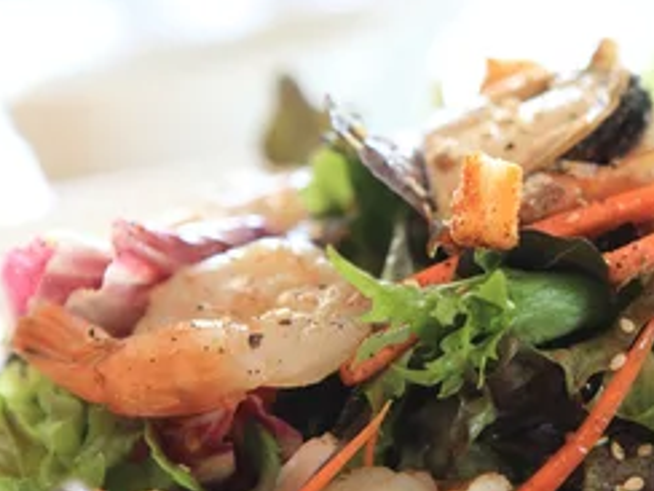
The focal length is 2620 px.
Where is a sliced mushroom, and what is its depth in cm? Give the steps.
Position in the image: (524, 127)
Endpoints: (427, 167), (631, 81)
Size in the image = sqrt((631 - 427)^2 + (167 - 81)^2) = 221 px
True size: about 3.5 cm
Depth = focal length * true size / size in the image = 2620 * 3.5 / 221 = 41.5 cm
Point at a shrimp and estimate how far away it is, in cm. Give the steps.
Position in the image: (207, 334)
Endpoints: (36, 368), (365, 301)
Size in the image = sqrt((365 - 36)^2 + (368 - 301)^2) = 336 px
True size: about 5.0 cm
Depth = focal length * true size / size in the image = 2620 * 5.0 / 336 = 39.0 cm
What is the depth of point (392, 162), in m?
0.408
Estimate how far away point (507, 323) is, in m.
0.381
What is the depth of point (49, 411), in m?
0.405
